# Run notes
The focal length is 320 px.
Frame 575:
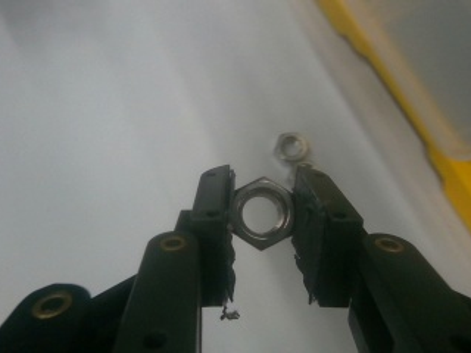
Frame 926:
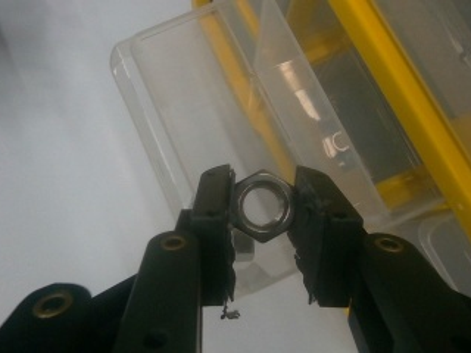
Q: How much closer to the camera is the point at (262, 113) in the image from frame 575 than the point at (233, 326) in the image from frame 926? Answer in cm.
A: 6.7 cm
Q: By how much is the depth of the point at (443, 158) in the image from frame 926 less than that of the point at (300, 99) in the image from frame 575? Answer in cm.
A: 12.3 cm
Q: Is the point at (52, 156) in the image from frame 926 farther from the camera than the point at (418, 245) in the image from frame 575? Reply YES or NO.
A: YES
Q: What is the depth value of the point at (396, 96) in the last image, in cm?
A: approximately 12.4 cm
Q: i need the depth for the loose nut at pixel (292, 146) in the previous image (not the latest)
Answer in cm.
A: approximately 22.8 cm
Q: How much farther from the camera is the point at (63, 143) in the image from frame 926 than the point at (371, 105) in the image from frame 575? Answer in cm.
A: 9.0 cm
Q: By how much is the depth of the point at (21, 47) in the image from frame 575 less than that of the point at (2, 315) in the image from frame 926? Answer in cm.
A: 4.4 cm
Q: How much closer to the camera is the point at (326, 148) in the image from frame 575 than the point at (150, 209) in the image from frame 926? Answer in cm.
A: 9.0 cm
